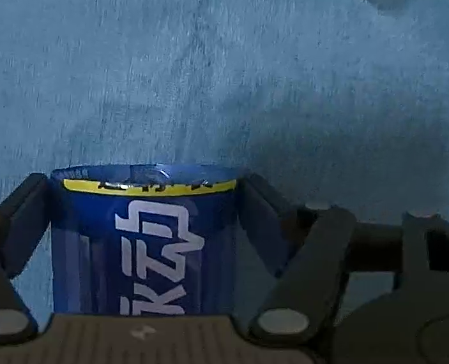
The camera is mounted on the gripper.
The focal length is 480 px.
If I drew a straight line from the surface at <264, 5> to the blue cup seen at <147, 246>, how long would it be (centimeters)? 10.7 cm
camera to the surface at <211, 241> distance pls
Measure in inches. 5.3 in
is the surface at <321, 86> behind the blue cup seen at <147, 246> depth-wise yep
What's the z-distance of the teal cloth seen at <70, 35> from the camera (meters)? 0.186 m
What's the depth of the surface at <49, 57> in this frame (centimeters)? 18.8 cm
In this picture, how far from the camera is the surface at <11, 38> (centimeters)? 18.8 cm
